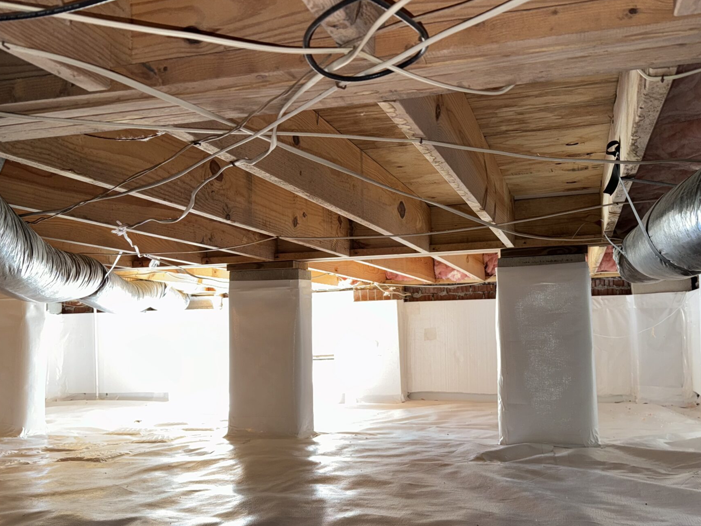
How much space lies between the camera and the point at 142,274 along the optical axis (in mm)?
5470

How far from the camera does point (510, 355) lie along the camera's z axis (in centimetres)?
381

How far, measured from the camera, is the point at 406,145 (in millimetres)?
2578

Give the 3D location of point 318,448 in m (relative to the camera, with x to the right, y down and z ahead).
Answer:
(-0.19, 1.13, 3.91)

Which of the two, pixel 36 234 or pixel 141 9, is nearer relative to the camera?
pixel 141 9

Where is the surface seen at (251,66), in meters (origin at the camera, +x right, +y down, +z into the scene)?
(-0.18, -0.36, 1.23)

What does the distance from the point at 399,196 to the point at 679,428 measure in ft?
9.17

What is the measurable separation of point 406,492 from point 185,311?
213 inches

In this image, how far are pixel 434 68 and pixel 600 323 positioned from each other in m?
5.99

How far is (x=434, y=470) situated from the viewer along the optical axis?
3255mm

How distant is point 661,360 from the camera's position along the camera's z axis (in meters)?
6.16

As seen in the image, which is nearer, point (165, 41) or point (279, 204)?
point (165, 41)

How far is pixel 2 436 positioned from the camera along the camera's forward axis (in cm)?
463

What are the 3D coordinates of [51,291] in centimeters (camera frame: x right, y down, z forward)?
(-127, 12, 278)

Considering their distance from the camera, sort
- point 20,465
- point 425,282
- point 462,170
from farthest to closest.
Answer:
point 425,282 → point 20,465 → point 462,170

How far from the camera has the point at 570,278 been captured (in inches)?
149

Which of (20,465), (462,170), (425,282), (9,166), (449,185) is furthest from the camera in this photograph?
(425,282)

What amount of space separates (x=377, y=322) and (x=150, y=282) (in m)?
2.67

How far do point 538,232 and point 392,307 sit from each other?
3.35 meters

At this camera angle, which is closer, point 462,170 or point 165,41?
point 165,41

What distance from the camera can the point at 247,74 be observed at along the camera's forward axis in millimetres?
1233

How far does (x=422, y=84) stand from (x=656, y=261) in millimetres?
1535

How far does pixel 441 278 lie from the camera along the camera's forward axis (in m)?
6.02
